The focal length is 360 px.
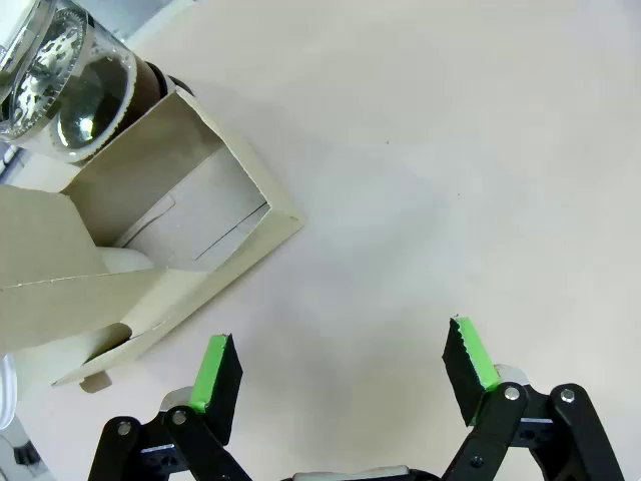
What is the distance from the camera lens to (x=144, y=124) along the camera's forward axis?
0.573ft

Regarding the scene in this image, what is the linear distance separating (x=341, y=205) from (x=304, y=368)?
113 millimetres

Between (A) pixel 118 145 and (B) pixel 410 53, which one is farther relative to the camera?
(B) pixel 410 53

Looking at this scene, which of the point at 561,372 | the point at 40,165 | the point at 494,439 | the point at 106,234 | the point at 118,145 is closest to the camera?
the point at 494,439

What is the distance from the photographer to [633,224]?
207mm

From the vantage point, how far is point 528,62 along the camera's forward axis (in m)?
0.226

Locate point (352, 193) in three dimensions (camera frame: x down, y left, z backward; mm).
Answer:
(-35, -21, -240)

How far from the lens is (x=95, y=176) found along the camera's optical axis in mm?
182

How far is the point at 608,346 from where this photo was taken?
206mm

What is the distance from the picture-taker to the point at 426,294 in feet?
0.754

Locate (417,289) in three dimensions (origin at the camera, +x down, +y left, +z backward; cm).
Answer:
(2.8, -6.3, -23.1)

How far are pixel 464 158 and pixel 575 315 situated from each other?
13.9 cm

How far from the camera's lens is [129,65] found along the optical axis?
0.573 feet

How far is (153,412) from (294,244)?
0.594 ft

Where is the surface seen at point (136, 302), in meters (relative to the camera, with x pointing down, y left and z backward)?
(0.030, 0.097, -0.175)

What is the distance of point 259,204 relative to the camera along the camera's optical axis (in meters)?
0.248

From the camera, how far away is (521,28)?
228 mm

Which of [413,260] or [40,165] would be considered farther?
[40,165]

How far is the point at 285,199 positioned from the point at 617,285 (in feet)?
0.833

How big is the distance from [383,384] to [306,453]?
7.7 cm

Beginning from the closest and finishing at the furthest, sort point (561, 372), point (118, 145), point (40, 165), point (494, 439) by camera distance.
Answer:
point (494, 439), point (118, 145), point (561, 372), point (40, 165)

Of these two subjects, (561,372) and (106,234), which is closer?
(561,372)

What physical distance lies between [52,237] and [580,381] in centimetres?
34.0
